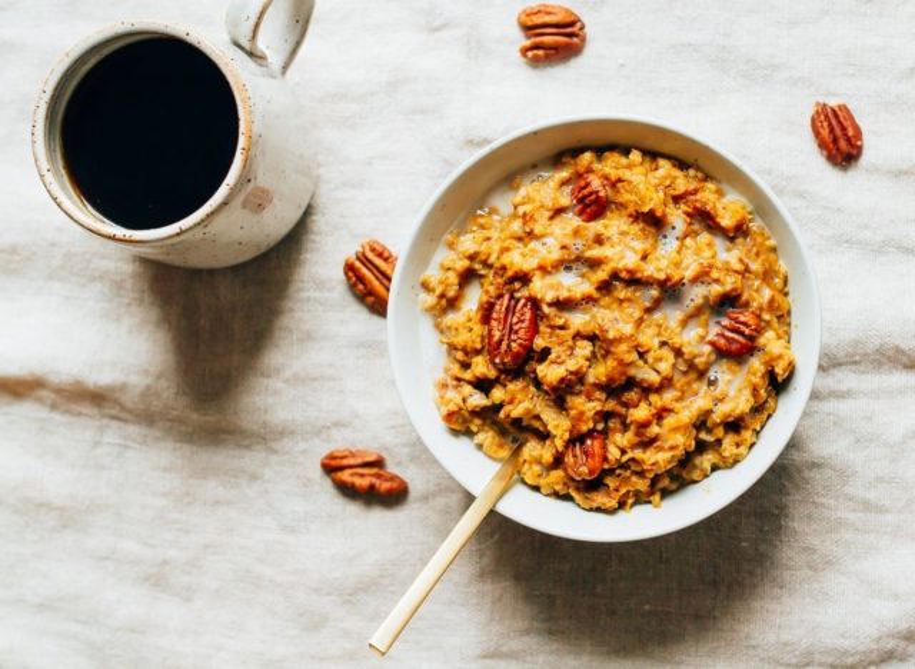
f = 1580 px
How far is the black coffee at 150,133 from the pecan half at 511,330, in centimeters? 15.5
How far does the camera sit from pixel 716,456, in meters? 0.583
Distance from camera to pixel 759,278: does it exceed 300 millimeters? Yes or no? yes
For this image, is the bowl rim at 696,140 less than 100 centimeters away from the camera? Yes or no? yes
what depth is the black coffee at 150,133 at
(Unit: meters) 0.593
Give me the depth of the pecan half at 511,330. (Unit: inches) 22.5
